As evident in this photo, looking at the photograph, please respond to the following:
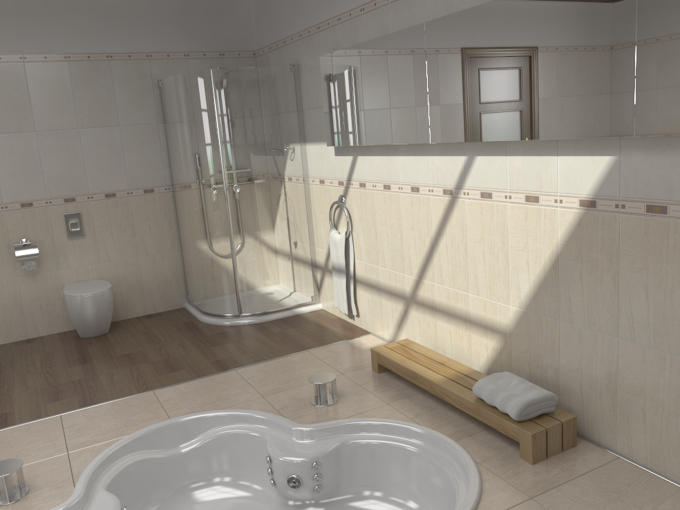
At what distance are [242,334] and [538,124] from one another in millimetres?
2738

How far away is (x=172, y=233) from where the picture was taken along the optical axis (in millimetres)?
5208

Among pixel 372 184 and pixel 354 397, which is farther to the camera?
pixel 372 184

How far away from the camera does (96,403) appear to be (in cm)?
348

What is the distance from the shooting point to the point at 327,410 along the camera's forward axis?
3153 millimetres

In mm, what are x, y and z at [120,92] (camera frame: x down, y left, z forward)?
(-1284, 1738, 4862)

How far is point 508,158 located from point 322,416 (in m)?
1.55

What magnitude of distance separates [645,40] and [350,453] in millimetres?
2131

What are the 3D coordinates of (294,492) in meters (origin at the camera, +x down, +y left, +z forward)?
(1.10, 0.21, 2.85)

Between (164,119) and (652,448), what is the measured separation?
4143 mm

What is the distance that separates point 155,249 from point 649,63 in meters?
4.09

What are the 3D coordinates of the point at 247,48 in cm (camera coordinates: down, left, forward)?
(-178, 80, 529)

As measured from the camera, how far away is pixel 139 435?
9.92 feet

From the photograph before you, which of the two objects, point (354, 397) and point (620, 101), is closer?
point (620, 101)

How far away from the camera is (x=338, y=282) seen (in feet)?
14.7

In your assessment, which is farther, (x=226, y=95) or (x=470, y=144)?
(x=226, y=95)

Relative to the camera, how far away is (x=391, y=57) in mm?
3378

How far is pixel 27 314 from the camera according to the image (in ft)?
15.7

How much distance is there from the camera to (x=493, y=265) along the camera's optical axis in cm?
304

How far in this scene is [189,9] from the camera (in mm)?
5021

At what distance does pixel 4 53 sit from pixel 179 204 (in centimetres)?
164

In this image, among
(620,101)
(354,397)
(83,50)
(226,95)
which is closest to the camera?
(620,101)

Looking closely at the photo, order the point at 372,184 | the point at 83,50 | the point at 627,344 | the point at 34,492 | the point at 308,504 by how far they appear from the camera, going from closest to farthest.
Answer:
the point at 627,344 < the point at 34,492 < the point at 308,504 < the point at 372,184 < the point at 83,50
